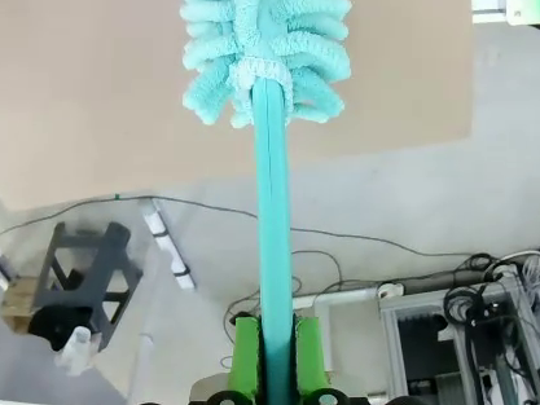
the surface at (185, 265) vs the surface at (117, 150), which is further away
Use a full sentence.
Comparing the surface at (185, 265) with the surface at (117, 150), the object at greater depth is the surface at (185, 265).
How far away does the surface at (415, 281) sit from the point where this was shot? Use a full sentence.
From the lens, the surface at (415, 281) is about 1.89 meters away.
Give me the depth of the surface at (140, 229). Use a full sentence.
The surface at (140, 229) lies at roughly 1.82 meters from the camera.
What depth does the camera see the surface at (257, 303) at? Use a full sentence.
The camera's distance to the surface at (257, 303) comes out to 2.06 meters.
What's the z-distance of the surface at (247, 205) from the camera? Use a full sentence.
The range from the camera to the surface at (247, 205) is 1.71 meters.
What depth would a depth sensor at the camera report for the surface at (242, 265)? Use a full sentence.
The surface at (242, 265) has a depth from the camera of 1.90 meters.
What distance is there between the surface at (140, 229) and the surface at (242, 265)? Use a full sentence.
Measured point to point, the surface at (140, 229) and the surface at (242, 265) are 0.44 meters apart.
